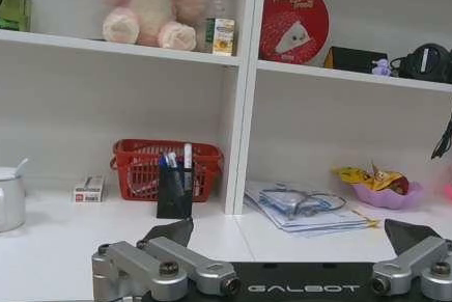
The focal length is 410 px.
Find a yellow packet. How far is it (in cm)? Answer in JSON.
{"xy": [383, 183], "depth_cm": 107.5}
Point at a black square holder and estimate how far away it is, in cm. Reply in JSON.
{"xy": [174, 190], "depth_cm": 82.4}
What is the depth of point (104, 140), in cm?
103.3
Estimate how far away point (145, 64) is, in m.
0.99
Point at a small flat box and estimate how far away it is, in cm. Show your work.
Pixel: (89, 188)
Edges: (74, 189), (104, 189)
Apparent span = 104 - 74 = 30 px
Actual span ≈ 6.2 cm
Depth = focal length × actual span / apparent span = 410 × 6.2 / 30 = 84.7 cm
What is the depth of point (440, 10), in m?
1.21
